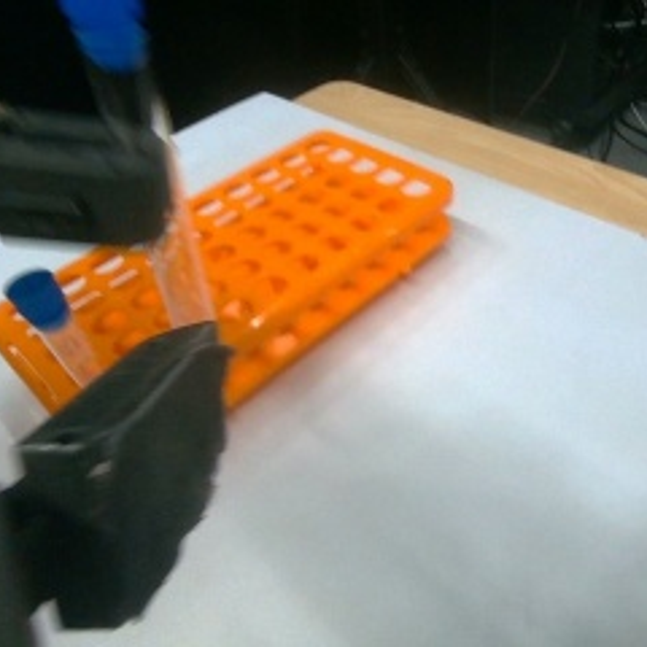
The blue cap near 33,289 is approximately 0.02m in width.
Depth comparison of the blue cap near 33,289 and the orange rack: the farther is the orange rack.
